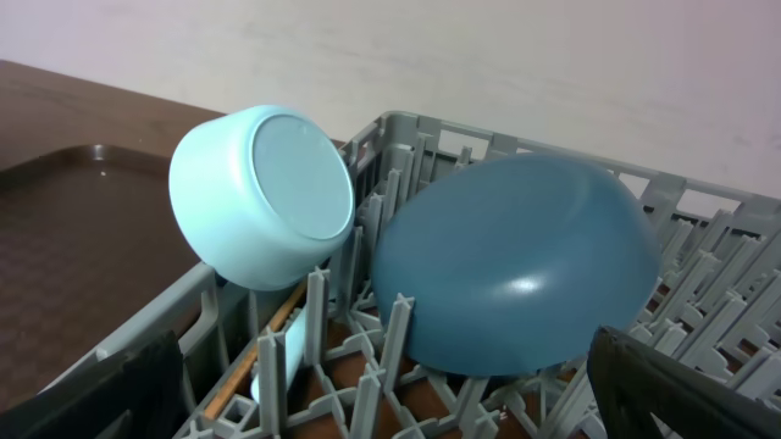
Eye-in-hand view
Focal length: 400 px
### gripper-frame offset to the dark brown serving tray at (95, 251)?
0.260 m left / 0.101 m down / 0.231 m forward

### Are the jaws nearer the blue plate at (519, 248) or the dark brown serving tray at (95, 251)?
blue plate

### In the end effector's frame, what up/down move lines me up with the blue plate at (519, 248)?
0.037 m down

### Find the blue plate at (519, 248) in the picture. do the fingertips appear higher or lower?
lower

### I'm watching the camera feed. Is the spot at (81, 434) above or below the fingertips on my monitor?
below

